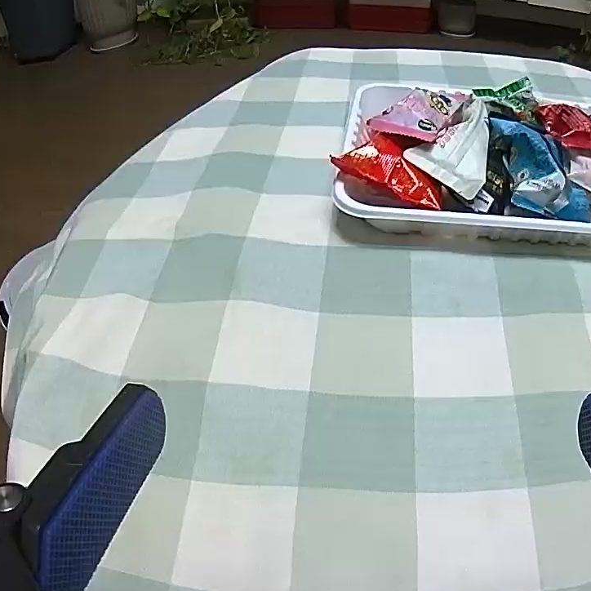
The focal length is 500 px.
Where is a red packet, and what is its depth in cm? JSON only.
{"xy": [389, 173], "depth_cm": 33.2}
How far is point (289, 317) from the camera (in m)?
0.285
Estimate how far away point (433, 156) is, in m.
0.325
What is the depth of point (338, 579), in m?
0.177
